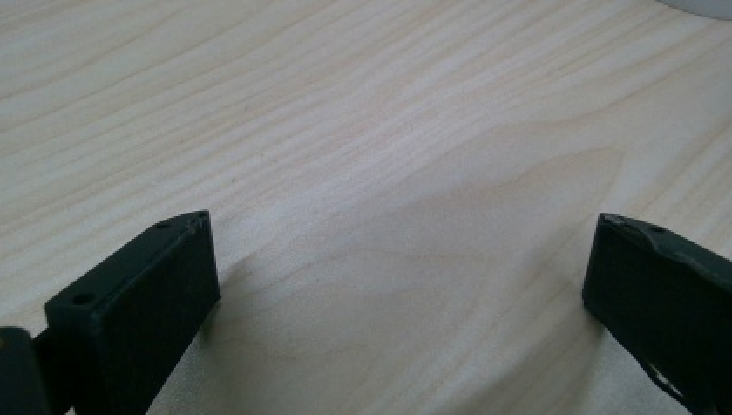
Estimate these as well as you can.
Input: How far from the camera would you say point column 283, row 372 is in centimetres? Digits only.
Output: 9
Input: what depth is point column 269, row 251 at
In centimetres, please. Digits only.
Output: 10
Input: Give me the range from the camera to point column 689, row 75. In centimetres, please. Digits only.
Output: 13
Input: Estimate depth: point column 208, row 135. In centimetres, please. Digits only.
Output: 12
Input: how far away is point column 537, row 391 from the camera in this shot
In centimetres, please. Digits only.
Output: 9
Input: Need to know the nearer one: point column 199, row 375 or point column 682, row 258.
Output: point column 682, row 258
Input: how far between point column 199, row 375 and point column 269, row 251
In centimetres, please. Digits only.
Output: 3
